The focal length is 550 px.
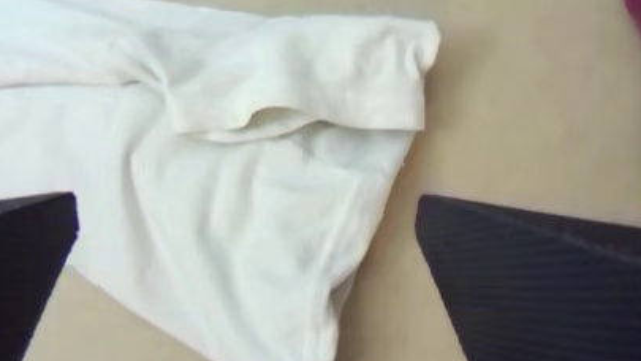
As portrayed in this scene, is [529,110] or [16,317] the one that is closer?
[16,317]

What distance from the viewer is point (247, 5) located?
361mm

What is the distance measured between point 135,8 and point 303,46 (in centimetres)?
16.1

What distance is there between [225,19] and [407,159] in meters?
0.158

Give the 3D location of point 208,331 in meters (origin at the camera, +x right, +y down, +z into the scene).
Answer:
(-0.060, 0.086, 0.293)

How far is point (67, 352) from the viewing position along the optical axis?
0.307m

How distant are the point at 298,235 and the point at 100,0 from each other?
25.3cm

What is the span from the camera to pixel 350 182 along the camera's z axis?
0.283 metres

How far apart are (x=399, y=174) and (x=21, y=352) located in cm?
25.3

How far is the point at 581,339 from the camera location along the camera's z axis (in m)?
0.064

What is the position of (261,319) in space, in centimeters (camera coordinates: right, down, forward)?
(-2.8, 7.1, 27.1)

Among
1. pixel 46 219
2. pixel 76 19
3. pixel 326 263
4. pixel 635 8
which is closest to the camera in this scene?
pixel 46 219

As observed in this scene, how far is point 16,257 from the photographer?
0.079 meters

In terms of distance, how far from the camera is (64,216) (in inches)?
3.79

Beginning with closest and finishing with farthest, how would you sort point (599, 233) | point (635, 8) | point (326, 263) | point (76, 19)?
point (599, 233) < point (326, 263) < point (635, 8) < point (76, 19)

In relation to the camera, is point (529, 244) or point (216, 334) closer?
point (529, 244)

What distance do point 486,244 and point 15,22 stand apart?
433 mm

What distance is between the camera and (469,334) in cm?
9.5

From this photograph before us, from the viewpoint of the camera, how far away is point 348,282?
0.948ft

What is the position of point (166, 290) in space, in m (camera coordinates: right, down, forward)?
(-0.087, 0.067, 0.306)

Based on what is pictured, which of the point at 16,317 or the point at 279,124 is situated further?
the point at 279,124

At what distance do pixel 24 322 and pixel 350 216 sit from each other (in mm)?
206

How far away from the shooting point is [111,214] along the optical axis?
1.031ft
